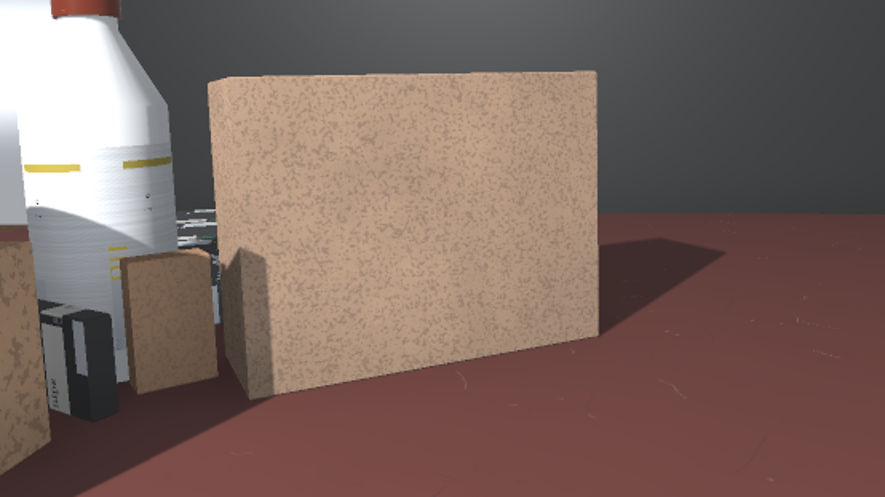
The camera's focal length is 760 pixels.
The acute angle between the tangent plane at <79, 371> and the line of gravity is 0 degrees.
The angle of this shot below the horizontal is 11 degrees.
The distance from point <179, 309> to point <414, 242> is 4.3 inches.
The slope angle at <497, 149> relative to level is 90 degrees.
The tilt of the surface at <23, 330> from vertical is 0 degrees.
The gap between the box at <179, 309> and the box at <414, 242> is 0.3 inches.
